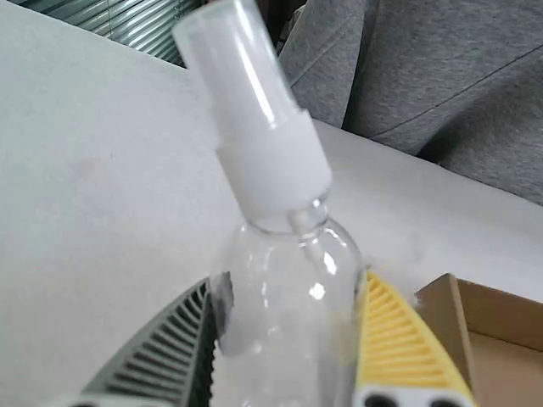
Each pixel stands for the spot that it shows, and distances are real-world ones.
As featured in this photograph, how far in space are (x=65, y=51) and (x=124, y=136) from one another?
12.6 cm

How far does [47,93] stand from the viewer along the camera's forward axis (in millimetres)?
317

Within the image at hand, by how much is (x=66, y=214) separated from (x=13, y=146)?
0.077 m

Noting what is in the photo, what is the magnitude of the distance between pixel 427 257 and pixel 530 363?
93 mm

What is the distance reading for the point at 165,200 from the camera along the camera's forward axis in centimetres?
27.3

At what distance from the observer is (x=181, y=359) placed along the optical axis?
0.089 metres

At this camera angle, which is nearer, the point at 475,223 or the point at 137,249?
the point at 137,249

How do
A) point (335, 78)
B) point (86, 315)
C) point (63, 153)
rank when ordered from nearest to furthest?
point (86, 315)
point (63, 153)
point (335, 78)

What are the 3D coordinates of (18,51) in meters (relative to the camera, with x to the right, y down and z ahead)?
(-0.228, -0.139, 0.343)

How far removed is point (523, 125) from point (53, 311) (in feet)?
1.293

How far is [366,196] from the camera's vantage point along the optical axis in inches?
12.27

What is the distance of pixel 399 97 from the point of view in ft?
1.258

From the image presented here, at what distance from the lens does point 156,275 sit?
0.235m

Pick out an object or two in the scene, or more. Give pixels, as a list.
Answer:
- bottle (288, 249)

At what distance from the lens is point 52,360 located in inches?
7.79

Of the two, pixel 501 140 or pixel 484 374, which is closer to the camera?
pixel 484 374

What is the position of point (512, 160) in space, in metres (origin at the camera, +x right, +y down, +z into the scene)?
(0.227, -0.043, 0.366)

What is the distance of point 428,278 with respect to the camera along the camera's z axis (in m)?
0.275
